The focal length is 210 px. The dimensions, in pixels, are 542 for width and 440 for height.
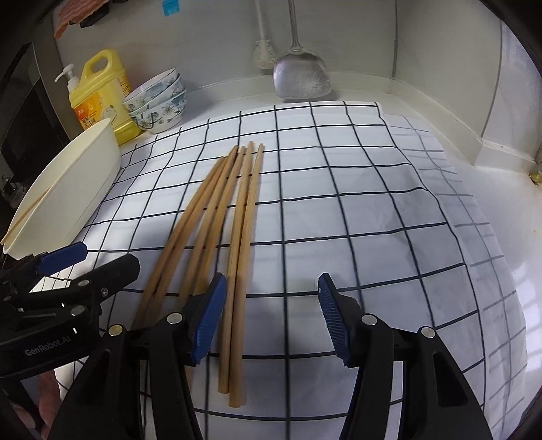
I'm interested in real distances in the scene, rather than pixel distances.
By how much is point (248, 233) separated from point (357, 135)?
0.178m

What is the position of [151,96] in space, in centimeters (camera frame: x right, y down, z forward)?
(-19.3, -21.5, 24.1)

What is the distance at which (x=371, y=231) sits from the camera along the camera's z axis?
0.142 meters

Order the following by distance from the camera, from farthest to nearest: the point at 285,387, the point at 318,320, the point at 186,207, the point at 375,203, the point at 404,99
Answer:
1. the point at 404,99
2. the point at 186,207
3. the point at 375,203
4. the point at 318,320
5. the point at 285,387

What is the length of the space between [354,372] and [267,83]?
1.471 feet

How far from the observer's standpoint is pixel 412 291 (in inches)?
4.36

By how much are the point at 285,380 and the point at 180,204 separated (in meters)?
0.169

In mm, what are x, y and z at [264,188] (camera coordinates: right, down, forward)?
(-7, -38, 181)

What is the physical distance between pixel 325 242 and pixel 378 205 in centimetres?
5.8

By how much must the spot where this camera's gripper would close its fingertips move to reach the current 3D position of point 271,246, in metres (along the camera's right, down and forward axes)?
(-0.002, -0.026, 0.017)

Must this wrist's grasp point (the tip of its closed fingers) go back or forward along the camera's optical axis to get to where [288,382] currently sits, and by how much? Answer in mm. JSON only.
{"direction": "back", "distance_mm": 36}

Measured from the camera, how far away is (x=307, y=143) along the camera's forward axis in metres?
0.217

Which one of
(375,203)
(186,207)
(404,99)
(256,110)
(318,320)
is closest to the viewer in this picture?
(318,320)

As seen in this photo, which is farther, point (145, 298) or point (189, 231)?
point (189, 231)

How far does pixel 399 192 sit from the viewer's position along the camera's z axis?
157 millimetres

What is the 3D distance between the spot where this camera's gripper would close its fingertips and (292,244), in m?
0.035

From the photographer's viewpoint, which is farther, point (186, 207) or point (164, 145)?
point (164, 145)

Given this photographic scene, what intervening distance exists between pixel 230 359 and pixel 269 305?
4.2 cm

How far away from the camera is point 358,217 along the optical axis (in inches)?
5.92

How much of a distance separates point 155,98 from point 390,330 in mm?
389

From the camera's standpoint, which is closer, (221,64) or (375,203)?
(375,203)

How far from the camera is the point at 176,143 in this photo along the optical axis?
10.07 inches

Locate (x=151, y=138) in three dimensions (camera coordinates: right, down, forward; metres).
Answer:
(-0.197, -0.150, 0.274)

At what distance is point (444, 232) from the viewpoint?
0.127 metres

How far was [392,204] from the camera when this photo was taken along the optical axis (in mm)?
151

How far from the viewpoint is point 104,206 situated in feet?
0.673

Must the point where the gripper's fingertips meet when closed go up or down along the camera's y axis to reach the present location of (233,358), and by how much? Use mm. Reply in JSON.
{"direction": "down", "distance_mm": 36}
